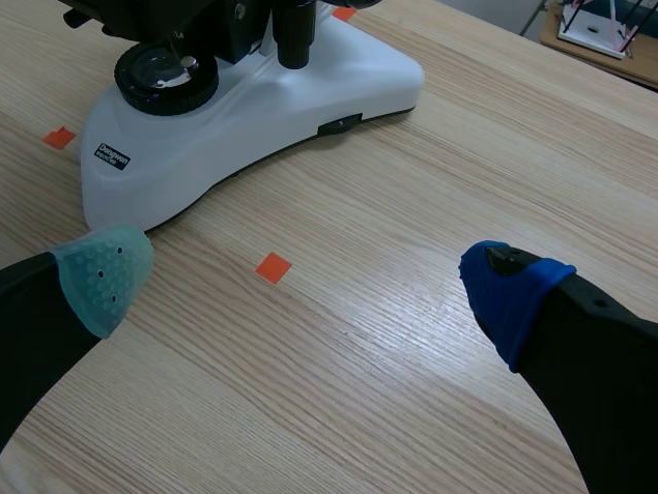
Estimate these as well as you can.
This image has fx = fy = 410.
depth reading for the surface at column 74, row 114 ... 0.350 m
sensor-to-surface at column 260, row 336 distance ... 0.276 m
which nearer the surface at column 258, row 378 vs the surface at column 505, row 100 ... the surface at column 258, row 378
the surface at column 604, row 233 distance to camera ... 0.339 m
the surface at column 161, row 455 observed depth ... 0.239 m
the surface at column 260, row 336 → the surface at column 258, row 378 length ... 0.028 m
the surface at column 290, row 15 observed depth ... 0.254 m
